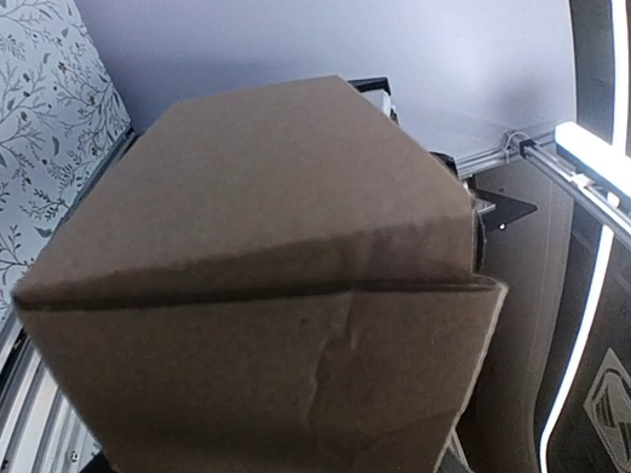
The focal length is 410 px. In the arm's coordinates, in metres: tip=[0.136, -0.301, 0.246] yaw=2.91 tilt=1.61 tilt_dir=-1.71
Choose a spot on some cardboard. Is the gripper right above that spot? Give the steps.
Cardboard: at (260, 313)
Where the gripper would land: left of the image
Error right in the image ≈ -0.051 m (measured in the arm's xy plane; from this camera angle, the point appears right of the landing spot)
Error up in the image ≈ -0.025 m
Image right, in the arm's axes = (cos(yaw), sin(yaw)) = (cos(2.91), sin(2.91)) = (-0.973, 0.230)
Image up, in the arm's axes = (-sin(yaw), cos(yaw)) = (-0.230, -0.973)
Move = error right * image right + error up * image up = -0.051 * (-0.973, 0.230) + (-0.025) * (-0.230, -0.973) = (0.055, 0.013) m
Goal = tip + move = (0.136, -0.301) + (0.055, 0.013) = (0.191, -0.288) m
Length of the move = sqrt(0.055^2 + 0.013^2) = 0.057 m
Lined up (within 0.02 m)? 0.057 >= 0.02, so no
